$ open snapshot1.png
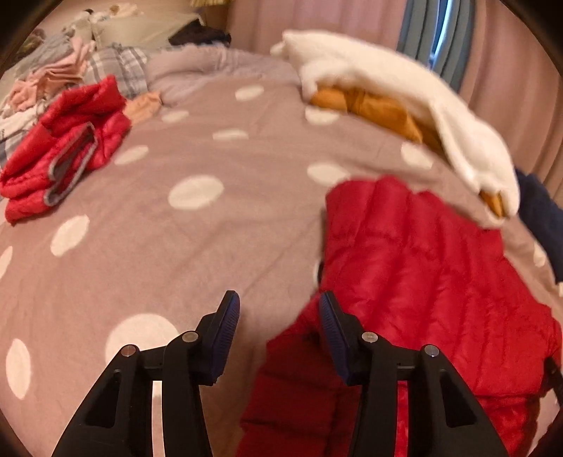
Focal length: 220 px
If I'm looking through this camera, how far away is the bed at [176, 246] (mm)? 191
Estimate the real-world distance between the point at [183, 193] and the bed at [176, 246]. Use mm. 85
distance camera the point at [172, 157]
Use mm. 297
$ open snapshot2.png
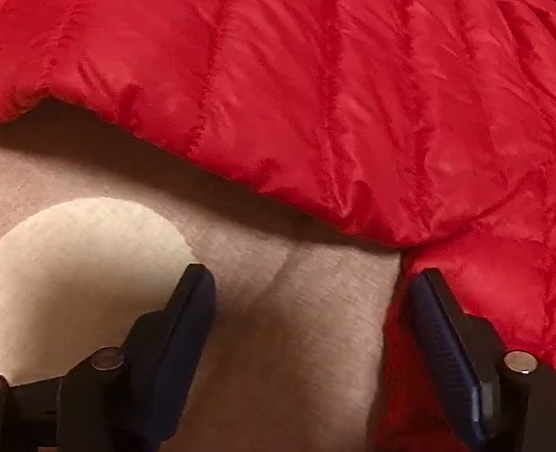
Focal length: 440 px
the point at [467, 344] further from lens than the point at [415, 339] no
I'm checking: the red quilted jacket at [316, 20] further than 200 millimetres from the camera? no
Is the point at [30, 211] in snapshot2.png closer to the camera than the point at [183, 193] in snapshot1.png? yes
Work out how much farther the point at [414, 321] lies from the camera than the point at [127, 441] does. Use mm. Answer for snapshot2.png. 36
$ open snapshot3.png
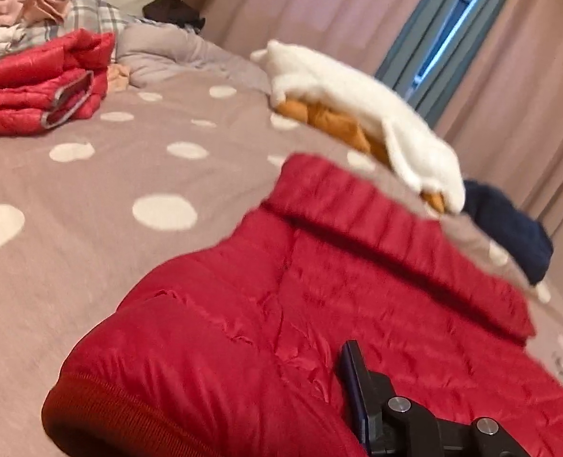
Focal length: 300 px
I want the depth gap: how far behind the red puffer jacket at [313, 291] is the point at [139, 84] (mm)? 471
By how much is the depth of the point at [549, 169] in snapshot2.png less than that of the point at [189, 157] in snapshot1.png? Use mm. 154
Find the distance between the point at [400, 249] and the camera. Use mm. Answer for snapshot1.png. 144
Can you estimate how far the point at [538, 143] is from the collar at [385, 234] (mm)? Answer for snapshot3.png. 1431
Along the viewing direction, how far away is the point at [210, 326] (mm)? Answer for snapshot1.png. 82
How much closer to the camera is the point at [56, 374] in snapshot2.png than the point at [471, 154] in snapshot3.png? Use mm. 1106
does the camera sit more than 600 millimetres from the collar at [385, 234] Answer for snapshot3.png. no
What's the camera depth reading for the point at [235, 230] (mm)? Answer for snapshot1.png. 213
